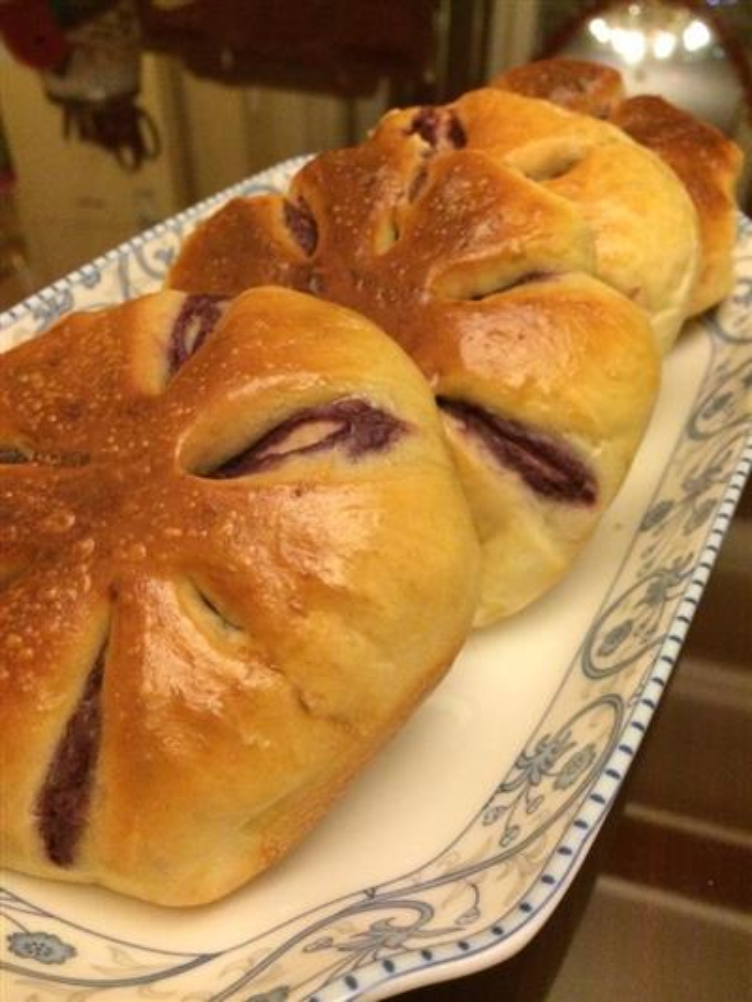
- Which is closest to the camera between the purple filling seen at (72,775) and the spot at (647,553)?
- Going with the purple filling seen at (72,775).
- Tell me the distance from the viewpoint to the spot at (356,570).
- It's roughly 28.2 centimeters from the lens.
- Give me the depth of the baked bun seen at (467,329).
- The camera is 32.0 centimeters from the baked bun seen at (467,329).
